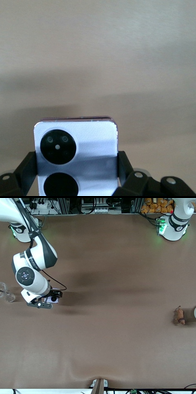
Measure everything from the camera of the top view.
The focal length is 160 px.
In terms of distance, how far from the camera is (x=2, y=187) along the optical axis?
0.305ft

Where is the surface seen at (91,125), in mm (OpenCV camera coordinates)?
(-5, 23, 132)

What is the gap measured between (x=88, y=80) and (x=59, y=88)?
46 mm

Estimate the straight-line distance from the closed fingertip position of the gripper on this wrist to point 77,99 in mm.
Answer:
104

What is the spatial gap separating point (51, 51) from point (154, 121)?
199 mm

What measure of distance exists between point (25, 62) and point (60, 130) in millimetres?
144

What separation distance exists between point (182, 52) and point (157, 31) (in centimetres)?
4.9

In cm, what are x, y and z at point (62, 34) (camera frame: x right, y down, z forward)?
(-5.0, -9.0, 22.1)

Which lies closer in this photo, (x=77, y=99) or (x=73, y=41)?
(x=73, y=41)

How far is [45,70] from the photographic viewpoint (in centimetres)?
23.1

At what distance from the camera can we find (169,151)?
0.287m

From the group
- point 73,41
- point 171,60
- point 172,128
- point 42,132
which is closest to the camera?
point 42,132

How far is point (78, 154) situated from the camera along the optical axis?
134 mm

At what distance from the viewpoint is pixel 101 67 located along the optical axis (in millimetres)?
238

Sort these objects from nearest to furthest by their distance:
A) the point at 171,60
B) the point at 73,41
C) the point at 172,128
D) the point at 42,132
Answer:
the point at 42,132, the point at 73,41, the point at 171,60, the point at 172,128

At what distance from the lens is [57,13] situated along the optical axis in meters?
0.214

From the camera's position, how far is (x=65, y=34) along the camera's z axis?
0.727ft

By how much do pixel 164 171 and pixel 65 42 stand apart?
0.284 m

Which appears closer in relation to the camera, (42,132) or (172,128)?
(42,132)

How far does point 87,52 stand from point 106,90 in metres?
0.064

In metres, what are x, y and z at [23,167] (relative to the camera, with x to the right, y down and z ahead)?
(-0.058, 0.054, 0.119)

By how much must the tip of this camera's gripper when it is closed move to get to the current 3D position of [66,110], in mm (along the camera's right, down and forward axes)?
(-30, -40, 88)

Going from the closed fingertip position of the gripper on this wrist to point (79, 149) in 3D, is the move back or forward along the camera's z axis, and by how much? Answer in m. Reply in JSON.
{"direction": "back", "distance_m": 0.029}

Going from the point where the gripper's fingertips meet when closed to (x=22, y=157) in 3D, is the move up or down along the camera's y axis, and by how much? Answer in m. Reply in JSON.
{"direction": "down", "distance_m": 0.042}

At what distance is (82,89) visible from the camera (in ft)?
0.800

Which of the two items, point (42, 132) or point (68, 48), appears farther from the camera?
point (68, 48)

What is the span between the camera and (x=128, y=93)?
0.253 metres
